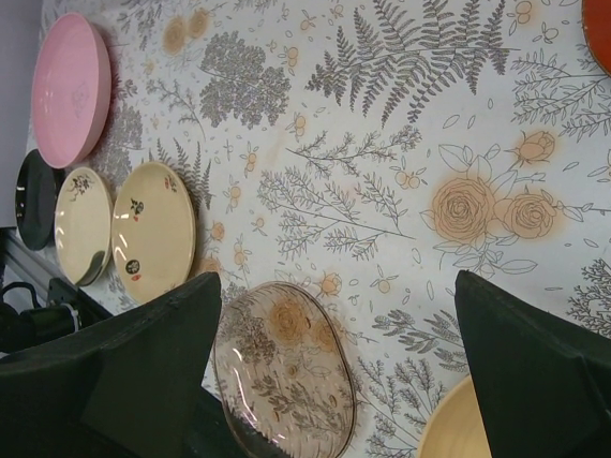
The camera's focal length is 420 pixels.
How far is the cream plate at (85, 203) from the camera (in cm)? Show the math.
True size ≈ 14.9 cm
Edge pixels: (79, 283), (85, 167)
Size in pixels = √((85 - 79)² + (283 - 167)²) = 116 px
Distance = focal length · true size / size in pixels = 420 · 14.9 / 116 = 53.9 cm
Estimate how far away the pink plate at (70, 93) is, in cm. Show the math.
True size ≈ 19.3 cm
Edge pixels: (67, 165), (75, 13)
Size in pixels = √((75 - 67)² + (165 - 13)²) = 152 px
Distance = focal length · true size / size in pixels = 420 · 19.3 / 152 = 53.3 cm
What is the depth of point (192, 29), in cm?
42.9
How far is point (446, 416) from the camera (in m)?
0.248
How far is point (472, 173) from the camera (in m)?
0.264
